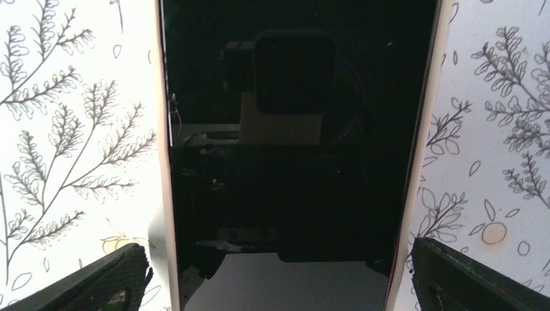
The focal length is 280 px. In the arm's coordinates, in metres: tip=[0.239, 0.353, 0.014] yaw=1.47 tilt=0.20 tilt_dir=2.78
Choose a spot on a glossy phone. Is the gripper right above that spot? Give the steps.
Glossy phone: pixel (292, 142)
Where the gripper would land: (281, 249)
Error right in the picture ≈ 0.004 m
Error up in the picture ≈ 0.040 m
Picture right, in the arm's axes = (cos(yaw), sin(yaw)) = (cos(1.47), sin(1.47)) = (0.101, 0.995)
Picture up, in the arm's axes = (-sin(yaw), cos(yaw)) = (-0.995, 0.101)
Move = error right · picture right + error up · picture up = 0.004 · (0.101, 0.995) + 0.040 · (-0.995, 0.101) = (-0.039, 0.008) m
Goal = tip + move = (0.239, 0.353) + (-0.039, 0.008) = (0.200, 0.361) m
Distance to move = √((-0.039)² + 0.008²) = 0.040 m
Lined up (within 0.02 m)? 0.040 ≥ 0.02, so no
